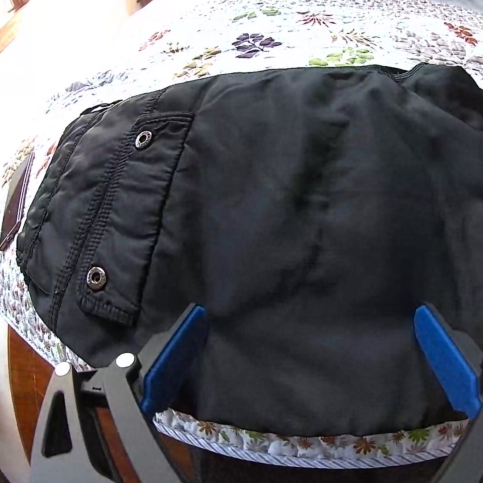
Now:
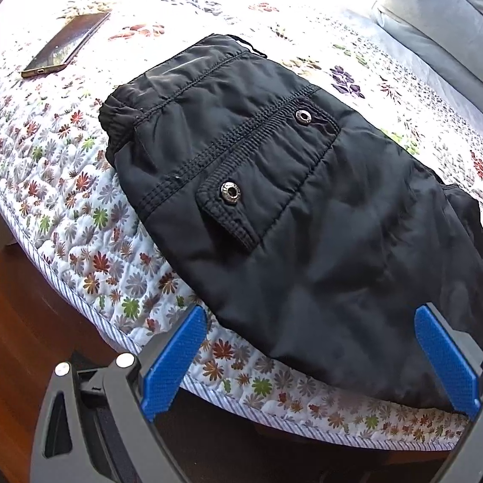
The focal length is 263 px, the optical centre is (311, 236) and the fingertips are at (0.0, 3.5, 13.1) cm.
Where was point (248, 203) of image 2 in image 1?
[114, 276]
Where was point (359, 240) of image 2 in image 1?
[258, 237]
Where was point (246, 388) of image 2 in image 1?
[243, 435]
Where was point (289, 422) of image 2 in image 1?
[305, 459]
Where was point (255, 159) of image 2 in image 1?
[112, 224]
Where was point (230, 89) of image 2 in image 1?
[74, 173]
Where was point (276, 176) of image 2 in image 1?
[132, 228]
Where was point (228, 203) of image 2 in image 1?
[96, 290]
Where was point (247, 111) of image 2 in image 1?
[94, 180]
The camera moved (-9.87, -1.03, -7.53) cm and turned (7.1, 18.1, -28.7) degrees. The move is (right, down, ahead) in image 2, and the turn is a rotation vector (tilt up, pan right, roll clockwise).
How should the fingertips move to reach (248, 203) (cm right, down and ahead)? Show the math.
Same point in image 1: (114, 276)
Lens distortion: too large to triangulate
Depth ≈ 14.7 cm
Right of the camera = (x - centre x) × depth / focal length = (248 - 311) × 14.7 / 263 = -3.5 cm
Down from the camera = (y - centre y) × depth / focal length = (203 - 236) × 14.7 / 263 = -1.8 cm
From the fingertips = (right, down, depth) - fingertips = (-3.5, -1.8, 14.7) - (0.0, 3.5, 13.1) = (-3.5, -5.3, 1.6) cm
Is that point where the fingertips would close? no
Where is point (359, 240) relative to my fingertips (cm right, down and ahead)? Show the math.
Same point in image 1: (258, 237)
Lens distortion: small
Corrected for the turn = (258, 237) rotated by (-7.1, -18.1, 28.7) degrees = (164, 220)
Shift in x = 164 - 359 = -195 px
Pixels from centre = 164 - 311 = -147 px
Depth = (focal length × move right - pixels from centre × move ahead) / shift = (263 × (-9.87) - (-147) × (-7.53)) / (-195) = (-2595.81 - 1106.91) / (-195) = -3702.72 / (-195) = 19.0 cm
Right of the camera = (x - centre x) × depth / focal length = (359 - 311) × 19.0 / 263 = 3.5 cm
Down from the camera = (y - centre y) × depth / focal length = (240 - 236) × 19.0 / 263 = 0.3 cm
From the fingertips = (right, down, depth) - fingertips = (3.5, 0.3, 19.0) - (0.0, 3.5, 13.1) = (3.5, -3.2, 5.9) cm
Is that point where the fingertips would close? no
